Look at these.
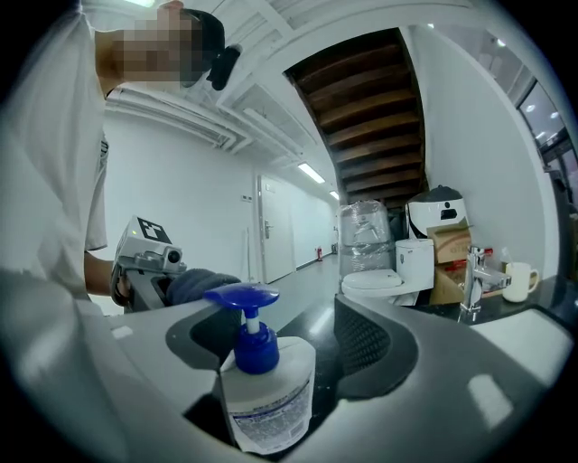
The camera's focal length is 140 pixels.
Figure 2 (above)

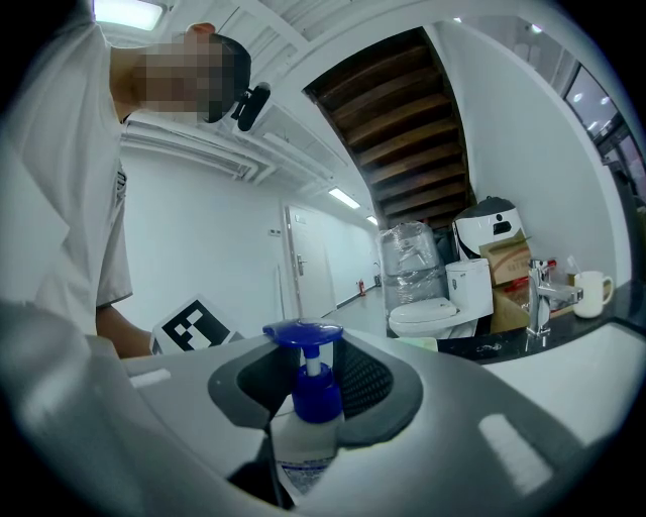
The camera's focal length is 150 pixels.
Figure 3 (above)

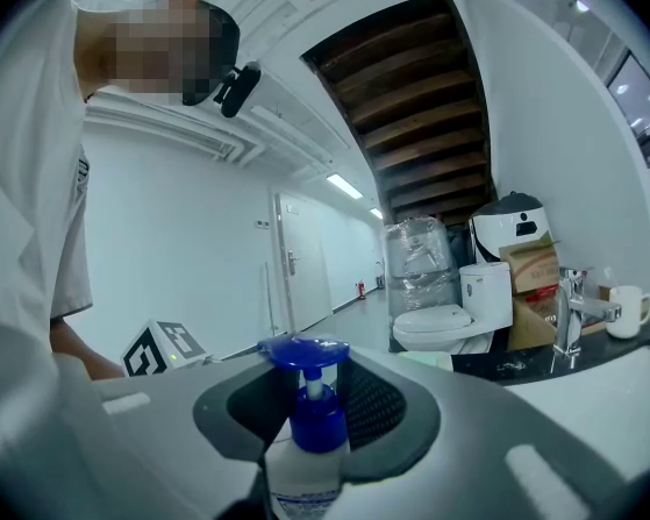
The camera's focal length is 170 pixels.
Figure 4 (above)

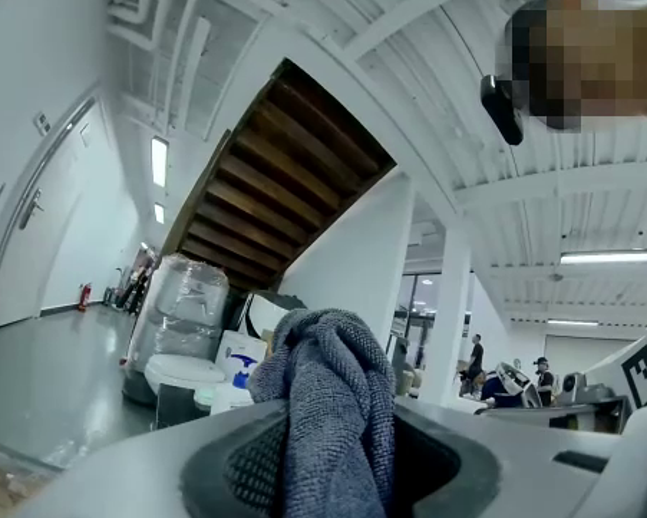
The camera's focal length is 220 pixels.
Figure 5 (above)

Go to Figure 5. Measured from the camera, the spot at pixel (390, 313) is 5 feet away.
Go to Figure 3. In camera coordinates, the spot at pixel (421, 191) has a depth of 6 feet.
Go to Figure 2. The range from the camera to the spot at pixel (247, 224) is 7 feet.
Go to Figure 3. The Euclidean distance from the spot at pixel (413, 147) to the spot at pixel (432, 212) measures 3 feet.
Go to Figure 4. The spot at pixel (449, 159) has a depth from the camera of 5 feet.
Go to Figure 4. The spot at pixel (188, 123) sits 4 feet from the camera.
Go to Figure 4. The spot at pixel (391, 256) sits 4 feet from the camera.
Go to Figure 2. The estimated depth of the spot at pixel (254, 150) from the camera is 8 feet.
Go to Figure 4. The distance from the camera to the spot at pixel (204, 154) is 5 feet.
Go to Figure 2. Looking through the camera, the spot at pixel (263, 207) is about 8 feet away.
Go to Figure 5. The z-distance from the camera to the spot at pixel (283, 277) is 9 feet.
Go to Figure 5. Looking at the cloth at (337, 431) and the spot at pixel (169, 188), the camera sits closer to the cloth at (337, 431).
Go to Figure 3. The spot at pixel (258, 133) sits 5 feet from the camera.
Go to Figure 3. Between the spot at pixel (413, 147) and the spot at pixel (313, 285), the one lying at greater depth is the spot at pixel (313, 285).
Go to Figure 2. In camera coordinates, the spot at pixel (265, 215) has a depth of 8 feet.
